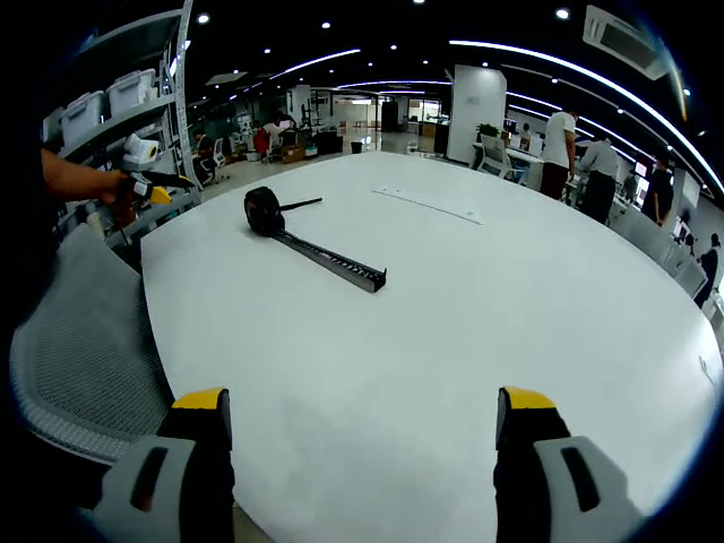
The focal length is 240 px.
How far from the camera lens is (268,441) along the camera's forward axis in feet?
0.501

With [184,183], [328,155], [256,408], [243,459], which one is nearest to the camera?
[243,459]

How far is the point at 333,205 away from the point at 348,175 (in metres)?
0.271

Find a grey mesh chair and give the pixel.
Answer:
(79, 341)

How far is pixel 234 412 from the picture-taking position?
16.9cm

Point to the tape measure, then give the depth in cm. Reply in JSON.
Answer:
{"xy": [263, 210], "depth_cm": 38.7}

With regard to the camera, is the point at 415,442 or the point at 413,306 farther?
the point at 413,306

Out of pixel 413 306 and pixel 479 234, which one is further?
pixel 479 234

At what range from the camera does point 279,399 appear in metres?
0.186

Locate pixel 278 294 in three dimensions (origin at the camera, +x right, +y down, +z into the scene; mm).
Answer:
(-112, 19, 294)

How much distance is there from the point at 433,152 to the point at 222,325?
591.0 cm

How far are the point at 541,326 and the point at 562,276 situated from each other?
16.9 centimetres

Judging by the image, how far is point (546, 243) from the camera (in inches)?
16.47

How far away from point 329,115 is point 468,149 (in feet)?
11.758

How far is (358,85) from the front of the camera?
4.940m

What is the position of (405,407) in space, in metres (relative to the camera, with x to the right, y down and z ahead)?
(0.034, 0.111, 0.184)

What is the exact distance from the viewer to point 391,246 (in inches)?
15.16

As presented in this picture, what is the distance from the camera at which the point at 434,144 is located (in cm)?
499.1

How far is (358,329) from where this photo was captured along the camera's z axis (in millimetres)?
253
